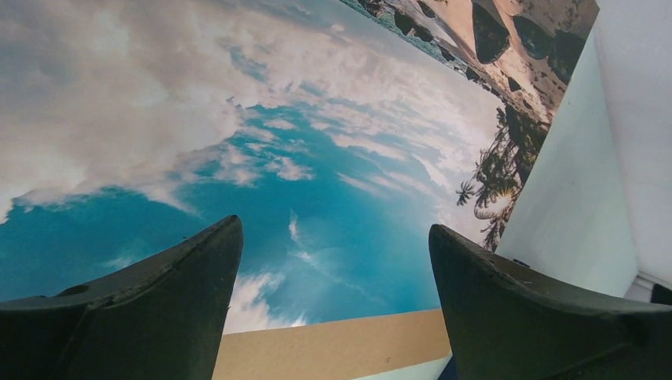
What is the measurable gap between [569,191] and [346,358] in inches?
13.02

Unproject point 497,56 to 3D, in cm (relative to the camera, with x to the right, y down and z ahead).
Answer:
(11.9, -9.9, 25.1)

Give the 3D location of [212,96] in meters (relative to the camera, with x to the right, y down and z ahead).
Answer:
(-0.055, -0.042, 0.154)

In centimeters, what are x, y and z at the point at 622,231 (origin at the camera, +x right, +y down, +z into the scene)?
(50.4, 7.2, 59.4)

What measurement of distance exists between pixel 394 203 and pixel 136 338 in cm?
19.1

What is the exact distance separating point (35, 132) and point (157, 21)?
0.199 feet

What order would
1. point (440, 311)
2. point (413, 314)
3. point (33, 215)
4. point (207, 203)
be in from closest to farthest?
1. point (33, 215)
2. point (207, 203)
3. point (413, 314)
4. point (440, 311)

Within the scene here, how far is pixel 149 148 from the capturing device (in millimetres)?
146

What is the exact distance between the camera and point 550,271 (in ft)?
1.52

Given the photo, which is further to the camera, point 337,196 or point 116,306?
point 337,196

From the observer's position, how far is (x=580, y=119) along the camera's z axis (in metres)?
0.36

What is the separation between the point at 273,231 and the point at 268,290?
0.04 metres

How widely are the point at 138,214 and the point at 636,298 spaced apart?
42.02 inches

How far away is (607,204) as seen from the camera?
0.50 meters

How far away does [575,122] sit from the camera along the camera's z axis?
35.6 cm

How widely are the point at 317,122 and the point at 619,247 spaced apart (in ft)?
2.28

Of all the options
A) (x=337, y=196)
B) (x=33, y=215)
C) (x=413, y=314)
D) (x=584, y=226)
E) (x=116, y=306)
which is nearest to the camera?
(x=116, y=306)

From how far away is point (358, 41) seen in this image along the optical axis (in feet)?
0.61

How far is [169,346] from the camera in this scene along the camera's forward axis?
87 mm

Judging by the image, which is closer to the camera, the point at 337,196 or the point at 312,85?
the point at 312,85

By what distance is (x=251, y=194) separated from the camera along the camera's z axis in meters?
0.18

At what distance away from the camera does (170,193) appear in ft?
0.52

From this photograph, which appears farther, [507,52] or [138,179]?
[507,52]
